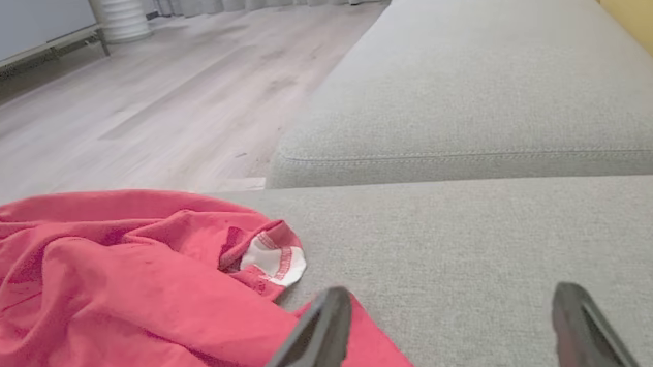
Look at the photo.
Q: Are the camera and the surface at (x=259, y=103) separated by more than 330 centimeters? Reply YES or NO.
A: NO
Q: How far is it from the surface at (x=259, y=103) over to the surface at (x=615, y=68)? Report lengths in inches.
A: 56.9 inches
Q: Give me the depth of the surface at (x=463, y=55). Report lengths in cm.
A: 78.3 centimeters
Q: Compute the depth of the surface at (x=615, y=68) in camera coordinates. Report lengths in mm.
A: 671 millimeters
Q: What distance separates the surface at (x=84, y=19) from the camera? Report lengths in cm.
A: 295.3 centimeters
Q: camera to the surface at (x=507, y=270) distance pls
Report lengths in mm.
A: 291 millimeters
